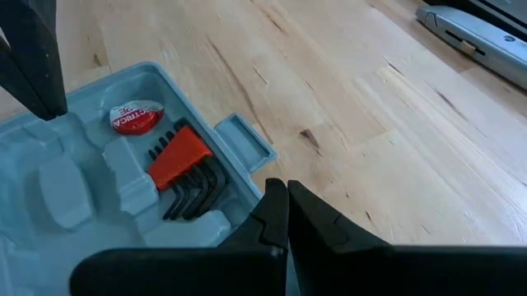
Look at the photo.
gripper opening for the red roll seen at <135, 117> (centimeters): 3.4
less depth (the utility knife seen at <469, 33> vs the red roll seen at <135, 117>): red roll
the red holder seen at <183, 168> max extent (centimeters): 3.6
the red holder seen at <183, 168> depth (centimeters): 15.2
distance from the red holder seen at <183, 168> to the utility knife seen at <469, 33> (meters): 0.257
